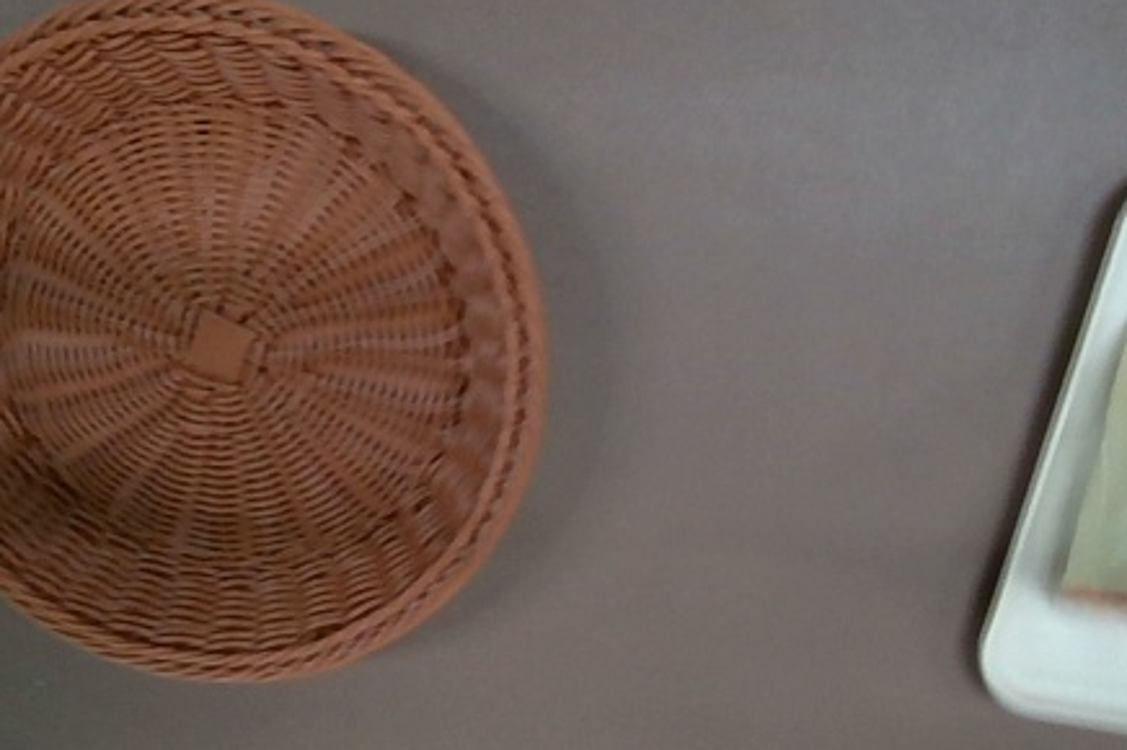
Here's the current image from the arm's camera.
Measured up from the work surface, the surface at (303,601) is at 34 mm.
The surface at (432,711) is 0 mm above the work surface.
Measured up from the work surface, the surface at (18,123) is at 35 mm.
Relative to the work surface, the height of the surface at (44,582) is 45 mm.
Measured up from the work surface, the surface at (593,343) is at 0 mm.
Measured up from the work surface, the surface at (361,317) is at 16 mm.
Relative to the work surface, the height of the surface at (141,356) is 16 mm.
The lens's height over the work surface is 461 mm.
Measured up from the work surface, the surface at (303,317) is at 17 mm.
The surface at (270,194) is 17 mm above the work surface.
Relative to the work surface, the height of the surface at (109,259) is 16 mm.
